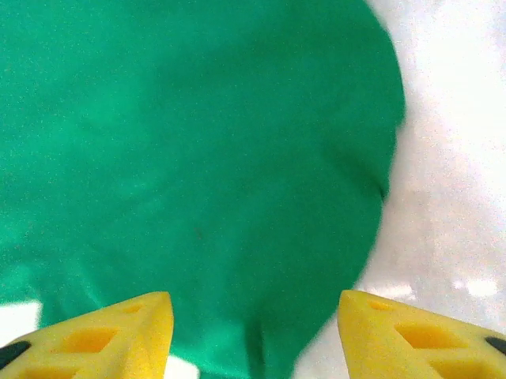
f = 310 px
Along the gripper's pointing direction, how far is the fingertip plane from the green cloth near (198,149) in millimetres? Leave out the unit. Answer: 72
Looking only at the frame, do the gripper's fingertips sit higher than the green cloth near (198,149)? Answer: no
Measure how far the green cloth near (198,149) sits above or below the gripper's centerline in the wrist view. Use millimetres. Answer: up by 25
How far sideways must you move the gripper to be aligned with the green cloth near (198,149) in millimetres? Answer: left by 26
